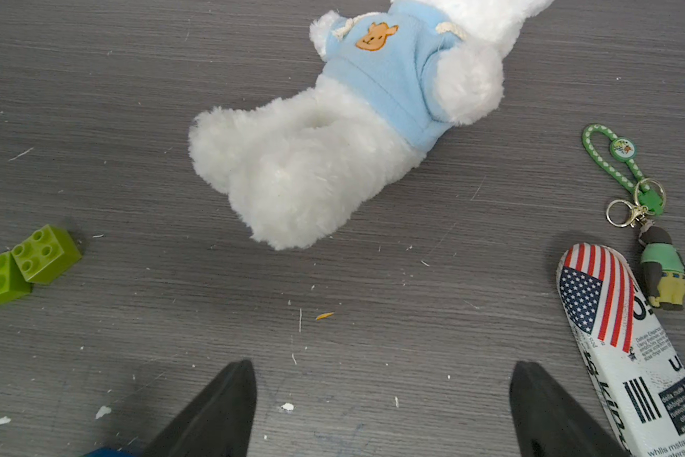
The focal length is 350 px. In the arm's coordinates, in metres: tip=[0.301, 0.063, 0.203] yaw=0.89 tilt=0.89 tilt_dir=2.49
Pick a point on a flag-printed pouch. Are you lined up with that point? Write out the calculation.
Flag-printed pouch: at (634, 377)
Going straight down, the gripper lands at: (400, 359)
Error right in the image ≈ 0.159 m
Error up in the image ≈ -0.009 m
Image right, in the arm's axes = (cos(yaw), sin(yaw)) = (cos(0.89), sin(0.89)) = (0.629, 0.777)
Image up, in the arm's axes = (-sin(yaw), cos(yaw)) = (-0.777, 0.629)
Move = error right · image right + error up · image up = 0.159 · (0.629, 0.777) + (-0.009) · (-0.777, 0.629) = (0.107, 0.118) m
Target = tip + move = (0.301, 0.063) + (0.107, 0.118) = (0.408, 0.181) m
Length of the move = √(0.107² + 0.118²) = 0.159 m
Lined up (within 0.02 m)? 0.159 ≥ 0.02, so no
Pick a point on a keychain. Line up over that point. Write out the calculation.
Keychain: at (624, 165)
Going straight down, the gripper lands at: (400, 359)
Error right in the image ≈ 0.210 m
Error up in the image ≈ 0.155 m
Image right, in the arm's axes = (cos(yaw), sin(yaw)) = (cos(0.89), sin(0.89)) = (0.629, 0.777)
Image up, in the arm's axes = (-sin(yaw), cos(yaw)) = (-0.777, 0.629)
Move = error right · image right + error up · image up = 0.210 · (0.629, 0.777) + 0.155 · (-0.777, 0.629) = (0.012, 0.261) m
Target = tip + move = (0.301, 0.063) + (0.012, 0.261) = (0.313, 0.324) m
Length of the move = √(0.012² + 0.261²) = 0.261 m
Lined up before moving (within 0.02 m)? 0.261 ≥ 0.02, so no
